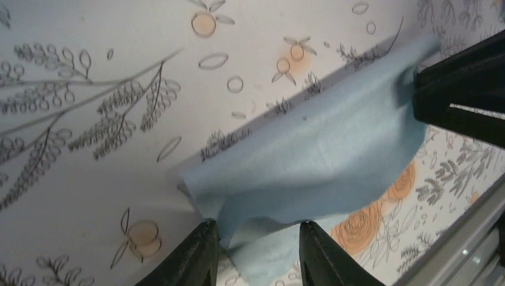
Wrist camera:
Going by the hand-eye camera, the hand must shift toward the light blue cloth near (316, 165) up.
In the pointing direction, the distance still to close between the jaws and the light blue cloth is 2.9 cm.
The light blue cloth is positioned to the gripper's right.
